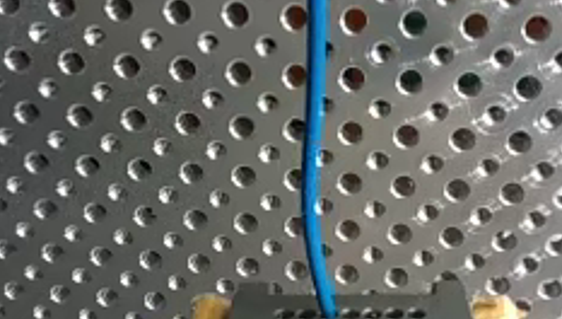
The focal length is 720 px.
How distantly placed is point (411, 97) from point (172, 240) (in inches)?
4.43

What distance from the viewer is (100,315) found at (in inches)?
12.33

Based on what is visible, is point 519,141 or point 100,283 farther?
point 100,283

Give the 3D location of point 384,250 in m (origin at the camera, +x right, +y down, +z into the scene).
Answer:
(0.040, 0.035, 0.279)

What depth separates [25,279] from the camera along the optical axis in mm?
311

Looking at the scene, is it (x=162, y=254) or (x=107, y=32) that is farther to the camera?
(x=162, y=254)

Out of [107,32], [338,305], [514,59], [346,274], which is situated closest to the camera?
[338,305]

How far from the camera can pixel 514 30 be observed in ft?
0.78

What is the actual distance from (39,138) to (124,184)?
0.04m

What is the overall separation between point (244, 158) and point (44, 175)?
0.08 metres

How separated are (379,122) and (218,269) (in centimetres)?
9.1

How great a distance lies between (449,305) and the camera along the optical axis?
0.12 metres

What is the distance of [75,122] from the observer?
0.28 meters

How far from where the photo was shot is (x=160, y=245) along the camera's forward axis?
294 millimetres

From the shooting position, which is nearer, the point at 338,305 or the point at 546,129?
the point at 338,305

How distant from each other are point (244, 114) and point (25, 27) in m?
0.08

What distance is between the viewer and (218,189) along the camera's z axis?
0.919 ft

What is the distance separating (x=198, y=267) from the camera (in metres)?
0.30

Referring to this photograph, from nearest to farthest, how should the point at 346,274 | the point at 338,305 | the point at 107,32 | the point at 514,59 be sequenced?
the point at 338,305, the point at 514,59, the point at 107,32, the point at 346,274

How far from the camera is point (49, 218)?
298 mm

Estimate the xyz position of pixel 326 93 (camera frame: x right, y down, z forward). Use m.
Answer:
(0.016, -0.023, 0.257)

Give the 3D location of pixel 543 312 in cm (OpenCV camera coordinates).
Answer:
(10.4, 6.1, 27.8)

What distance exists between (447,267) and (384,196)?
0.127ft
